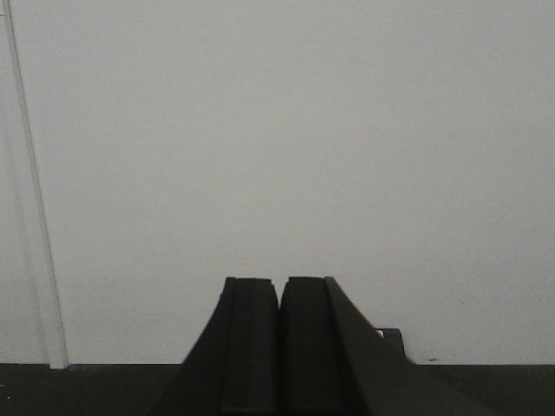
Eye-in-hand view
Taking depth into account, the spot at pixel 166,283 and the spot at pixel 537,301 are 606 mm apart.
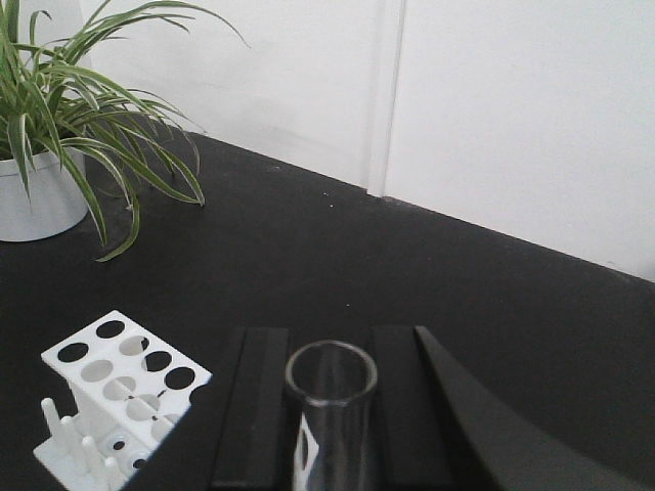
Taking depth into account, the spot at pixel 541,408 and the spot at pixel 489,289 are 181 mm apart.
